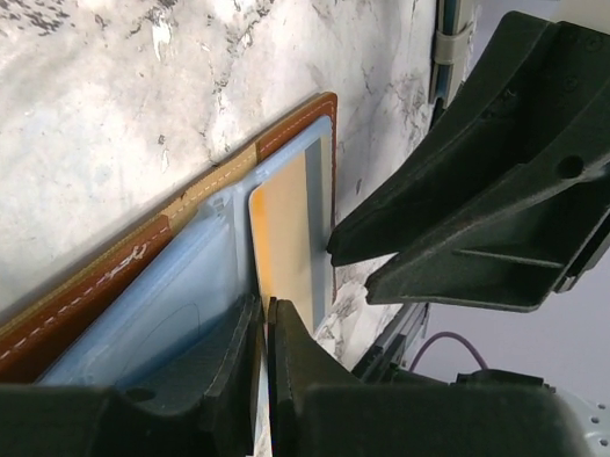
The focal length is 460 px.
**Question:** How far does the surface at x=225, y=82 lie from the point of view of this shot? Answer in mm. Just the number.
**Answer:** 120

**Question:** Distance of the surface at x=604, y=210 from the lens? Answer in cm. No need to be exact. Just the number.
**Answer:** 17

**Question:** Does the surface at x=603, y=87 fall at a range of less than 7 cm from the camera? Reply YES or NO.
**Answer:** NO.

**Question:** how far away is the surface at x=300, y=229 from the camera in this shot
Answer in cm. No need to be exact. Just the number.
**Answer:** 17

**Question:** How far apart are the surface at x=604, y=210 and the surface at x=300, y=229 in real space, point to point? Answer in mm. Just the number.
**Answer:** 110

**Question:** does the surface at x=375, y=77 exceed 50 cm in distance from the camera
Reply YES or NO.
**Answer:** NO.

